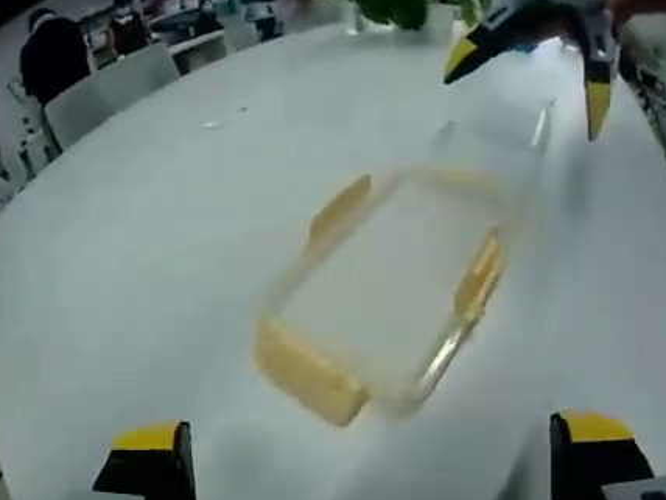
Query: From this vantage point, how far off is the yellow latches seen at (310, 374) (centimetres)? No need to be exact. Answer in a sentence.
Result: In this image, the depth of the yellow latches seen at (310, 374) is roughly 16 cm.
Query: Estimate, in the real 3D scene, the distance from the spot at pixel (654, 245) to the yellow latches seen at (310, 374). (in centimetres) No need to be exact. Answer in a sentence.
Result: distance from the spot at pixel (654, 245) to the yellow latches seen at (310, 374) is roughly 29 cm
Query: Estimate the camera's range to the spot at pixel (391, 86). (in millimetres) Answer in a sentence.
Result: Relative to the camera, the spot at pixel (391, 86) sits at a depth of 451 mm.
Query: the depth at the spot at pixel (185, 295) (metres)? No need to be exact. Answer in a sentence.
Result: The z-distance from the camera to the spot at pixel (185, 295) is 0.22 m.
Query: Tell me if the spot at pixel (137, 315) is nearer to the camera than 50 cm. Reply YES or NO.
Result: YES
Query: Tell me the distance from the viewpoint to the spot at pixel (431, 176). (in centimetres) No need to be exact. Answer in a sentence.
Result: Measured from the camera, the spot at pixel (431, 176) is 27 cm away.
